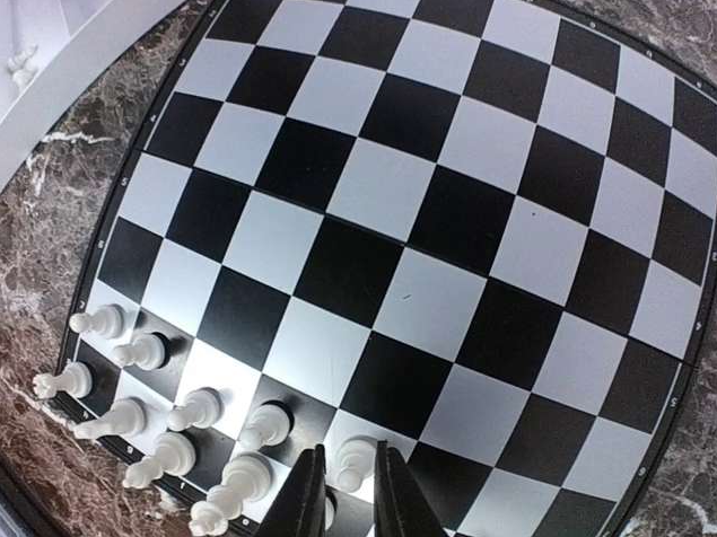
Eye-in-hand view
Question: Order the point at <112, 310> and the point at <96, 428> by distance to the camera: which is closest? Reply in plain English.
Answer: The closer one is the point at <96, 428>.

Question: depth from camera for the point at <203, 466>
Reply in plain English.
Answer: I'd estimate 5.5 inches.

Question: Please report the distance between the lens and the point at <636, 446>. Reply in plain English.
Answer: About 4.7 inches.

